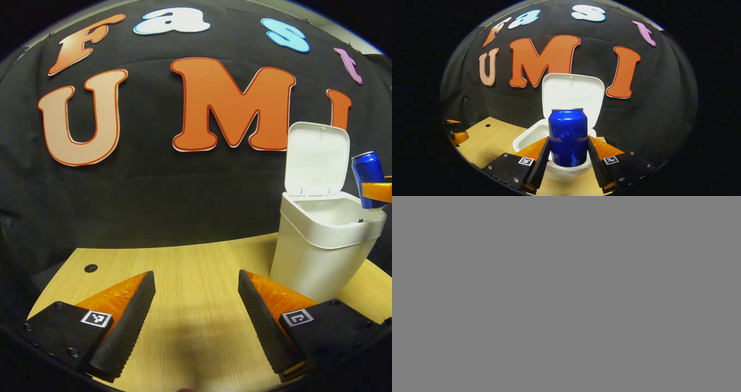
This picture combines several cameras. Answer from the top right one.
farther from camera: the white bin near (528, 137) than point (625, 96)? no
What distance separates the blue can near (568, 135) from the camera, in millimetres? 103
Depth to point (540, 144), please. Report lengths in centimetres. 11.3
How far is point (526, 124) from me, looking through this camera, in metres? 0.566
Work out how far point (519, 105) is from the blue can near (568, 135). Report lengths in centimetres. 47.2
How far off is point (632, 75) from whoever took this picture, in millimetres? 320
